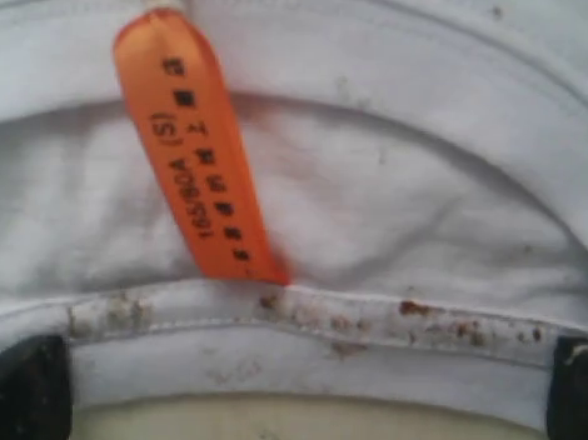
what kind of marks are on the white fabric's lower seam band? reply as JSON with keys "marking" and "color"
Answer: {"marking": "scattered spots and stains", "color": "brown"}
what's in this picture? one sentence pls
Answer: A close-up of white stitched fabric with brownish stains and an orange printed tag attached, with dark gripper tips at the lower left and right edges.
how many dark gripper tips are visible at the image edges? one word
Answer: Two
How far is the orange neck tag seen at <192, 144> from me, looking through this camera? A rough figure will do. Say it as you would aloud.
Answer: Ninety-six millimetres
